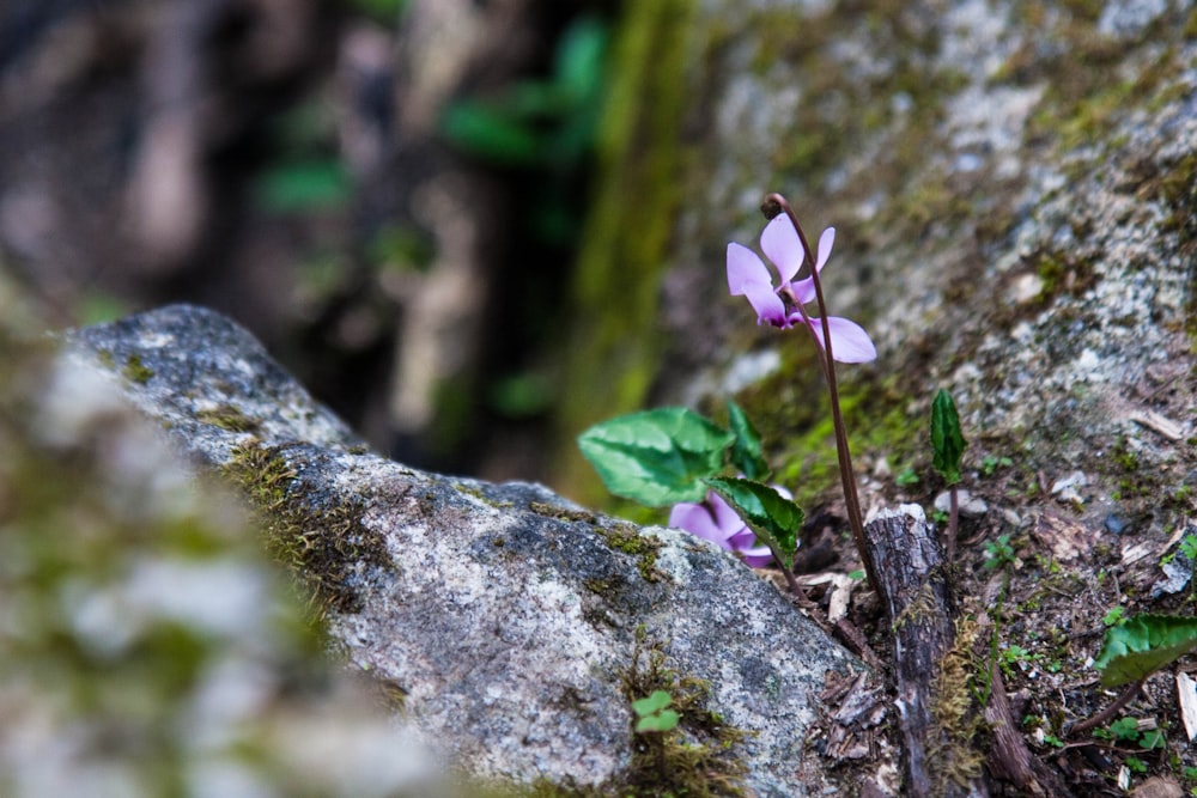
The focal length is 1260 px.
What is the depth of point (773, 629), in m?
0.320
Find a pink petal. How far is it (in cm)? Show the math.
Position in the image: (846, 340)
Opposite edges: (810, 320), (875, 358)
Size in pixels = sqrt((875 - 810)^2 + (358 - 320)^2) = 75 px
Physical size ≈ 1.9 cm
Distance from the camera = focal length * physical size / size in pixels = 1260 * 1.9 / 75 = 31.9 cm
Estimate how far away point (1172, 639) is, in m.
0.280
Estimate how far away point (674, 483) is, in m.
0.355
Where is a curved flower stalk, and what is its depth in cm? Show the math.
Position in the image: (793, 315)
Opposite edges: (767, 196), (875, 584)
Size in pixels = sqrt((875 - 767)^2 + (584 - 196)^2) = 403 px
Physical size ≈ 10.2 cm
Distance from the camera = focal length * physical size / size in pixels = 1260 * 10.2 / 403 = 31.9 cm
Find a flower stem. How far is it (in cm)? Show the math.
Position in the image: (833, 394)
Opposite edges: (783, 196), (873, 588)
Size in pixels = sqrt((873 - 783)^2 + (588 - 196)^2) = 402 px
Physical size ≈ 10.1 cm
Distance from the camera = focal length * physical size / size in pixels = 1260 * 10.1 / 402 = 31.7 cm
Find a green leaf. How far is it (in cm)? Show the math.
Position in the image: (656, 455)
Opposite edges: (582, 454), (723, 455)
Size in pixels = sqrt((723 - 582)^2 + (455 - 454)^2) = 141 px
Physical size ≈ 4.0 cm
Distance from the camera = focal length * physical size / size in pixels = 1260 * 4.0 / 141 = 35.7 cm
